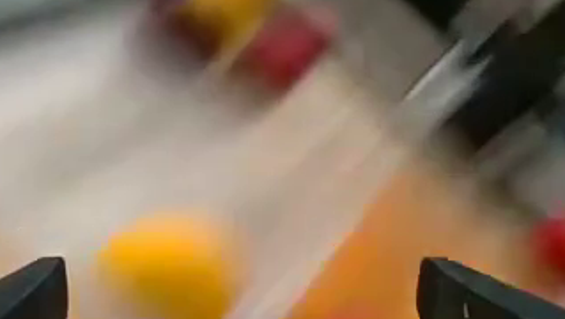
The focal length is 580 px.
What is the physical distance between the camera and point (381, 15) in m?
0.823

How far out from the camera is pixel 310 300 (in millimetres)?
439

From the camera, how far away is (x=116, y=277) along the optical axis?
33.3 cm

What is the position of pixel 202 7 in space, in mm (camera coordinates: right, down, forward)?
(-75, -139, 530)

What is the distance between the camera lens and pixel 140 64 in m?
0.502

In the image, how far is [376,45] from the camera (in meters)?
0.761

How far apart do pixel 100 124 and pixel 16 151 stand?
7.4 centimetres

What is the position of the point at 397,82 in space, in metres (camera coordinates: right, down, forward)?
(0.135, -0.092, 0.729)

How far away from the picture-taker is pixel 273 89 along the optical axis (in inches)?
23.07

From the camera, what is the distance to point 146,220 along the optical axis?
15.74 inches

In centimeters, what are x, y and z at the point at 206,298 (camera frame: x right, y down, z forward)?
(-4.3, 7.8, 31.6)

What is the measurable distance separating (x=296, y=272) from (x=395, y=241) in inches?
5.00

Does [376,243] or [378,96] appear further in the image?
[378,96]

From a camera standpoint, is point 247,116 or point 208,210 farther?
point 247,116

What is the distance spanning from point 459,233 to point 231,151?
0.834ft

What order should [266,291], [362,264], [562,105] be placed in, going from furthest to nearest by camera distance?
[562,105]
[362,264]
[266,291]

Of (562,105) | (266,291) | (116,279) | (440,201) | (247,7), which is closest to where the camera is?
(116,279)

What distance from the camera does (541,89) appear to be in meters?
0.717

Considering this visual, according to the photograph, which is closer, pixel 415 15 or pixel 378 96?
pixel 378 96

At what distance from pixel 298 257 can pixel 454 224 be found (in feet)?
0.703

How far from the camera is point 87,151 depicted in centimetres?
41.0

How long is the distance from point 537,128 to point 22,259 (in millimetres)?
624

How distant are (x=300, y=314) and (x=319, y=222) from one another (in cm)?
9.7
